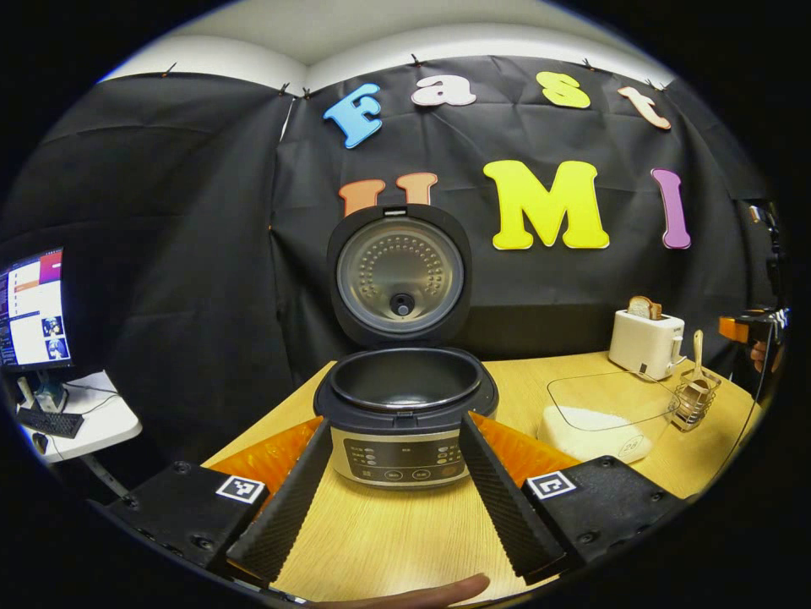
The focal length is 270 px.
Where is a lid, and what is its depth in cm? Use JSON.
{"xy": [398, 244], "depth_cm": 38.9}
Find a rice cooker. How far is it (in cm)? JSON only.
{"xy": [398, 392], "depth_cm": 38.9}
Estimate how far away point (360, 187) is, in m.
0.774
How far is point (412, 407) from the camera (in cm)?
24.7
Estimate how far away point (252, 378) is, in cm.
77.3
